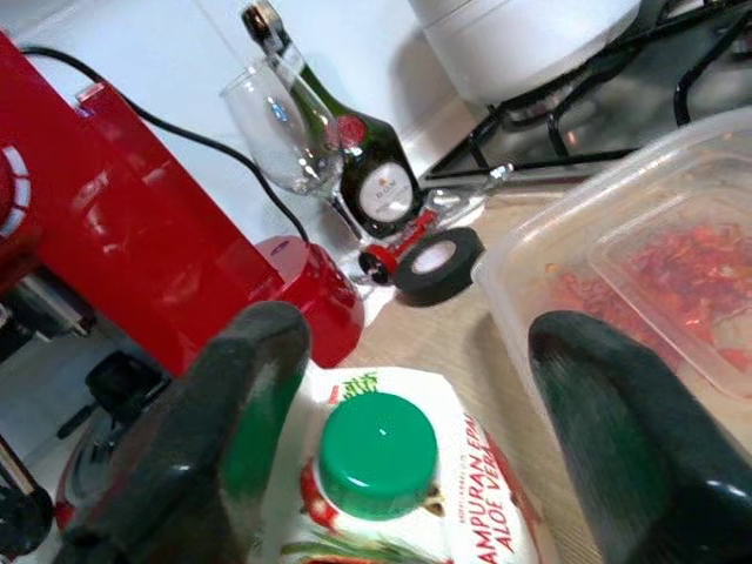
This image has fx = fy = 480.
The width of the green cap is 1.0 in.
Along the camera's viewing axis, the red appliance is 11.1 in out.
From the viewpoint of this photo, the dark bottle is 17.6 in away.
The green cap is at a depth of 3.9 in.
